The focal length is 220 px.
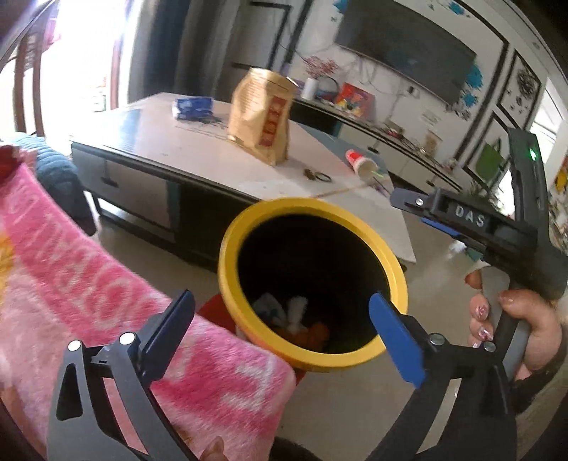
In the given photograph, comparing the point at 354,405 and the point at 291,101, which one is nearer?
the point at 291,101

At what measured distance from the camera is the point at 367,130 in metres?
1.518

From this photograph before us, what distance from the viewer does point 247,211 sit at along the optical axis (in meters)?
0.312

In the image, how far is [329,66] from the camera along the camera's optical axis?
1.479m

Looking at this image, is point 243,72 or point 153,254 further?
point 243,72

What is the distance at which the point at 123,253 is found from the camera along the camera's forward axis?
70.8 cm

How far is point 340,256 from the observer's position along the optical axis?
39.8 cm

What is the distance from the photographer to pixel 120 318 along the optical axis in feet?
0.387

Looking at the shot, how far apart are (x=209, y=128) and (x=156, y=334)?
773 millimetres

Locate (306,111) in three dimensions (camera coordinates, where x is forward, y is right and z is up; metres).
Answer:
(1.528, 0.179, 0.961)

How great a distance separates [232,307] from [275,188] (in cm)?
36.7

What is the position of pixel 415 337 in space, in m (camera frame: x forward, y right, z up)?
(0.066, 0.051, -0.040)

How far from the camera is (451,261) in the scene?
147.4 centimetres

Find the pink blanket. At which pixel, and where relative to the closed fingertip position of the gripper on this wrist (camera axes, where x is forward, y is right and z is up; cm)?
[107,284], offset (0.0, -14.2, -0.6)

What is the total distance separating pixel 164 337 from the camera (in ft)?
0.239

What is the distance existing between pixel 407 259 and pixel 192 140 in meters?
0.698

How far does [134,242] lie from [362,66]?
7.079ft

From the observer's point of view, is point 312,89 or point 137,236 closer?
point 137,236
